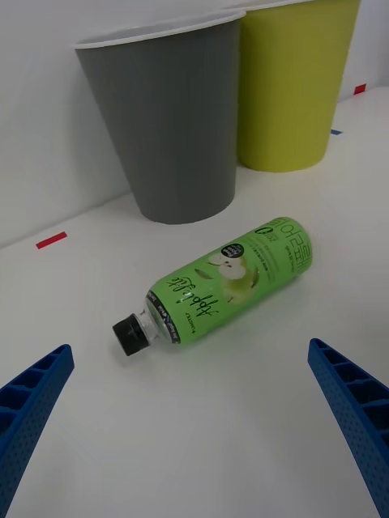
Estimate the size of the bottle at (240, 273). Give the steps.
Physical size ≈ 20.1 cm
Edges: (120, 342), (307, 235)
Size in pixels = √((307 - 120)² + (342 - 235)²) = 215 px
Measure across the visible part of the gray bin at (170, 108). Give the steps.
Physical size ≈ 29.1 cm
Edges: (158, 23), (197, 219)
Size in pixels = √((197 - 158)² + (219 - 23)²) = 200 px
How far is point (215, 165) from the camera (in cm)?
41.6
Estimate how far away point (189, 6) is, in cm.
47.3
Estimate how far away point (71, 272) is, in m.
0.412
